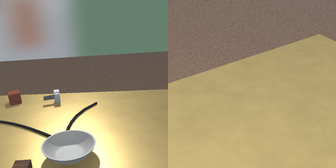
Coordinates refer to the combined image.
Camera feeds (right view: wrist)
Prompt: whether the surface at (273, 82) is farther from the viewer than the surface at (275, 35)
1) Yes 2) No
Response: 2) No

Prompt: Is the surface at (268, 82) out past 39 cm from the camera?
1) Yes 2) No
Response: 1) Yes

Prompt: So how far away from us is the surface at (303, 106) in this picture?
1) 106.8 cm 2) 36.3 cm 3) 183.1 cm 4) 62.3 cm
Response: 4) 62.3 cm

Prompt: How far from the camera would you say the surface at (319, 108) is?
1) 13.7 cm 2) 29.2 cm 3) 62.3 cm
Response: 3) 62.3 cm

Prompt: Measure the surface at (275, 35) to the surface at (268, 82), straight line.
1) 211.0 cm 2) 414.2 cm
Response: 1) 211.0 cm

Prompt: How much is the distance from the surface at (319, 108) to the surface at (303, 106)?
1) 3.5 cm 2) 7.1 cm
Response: 1) 3.5 cm

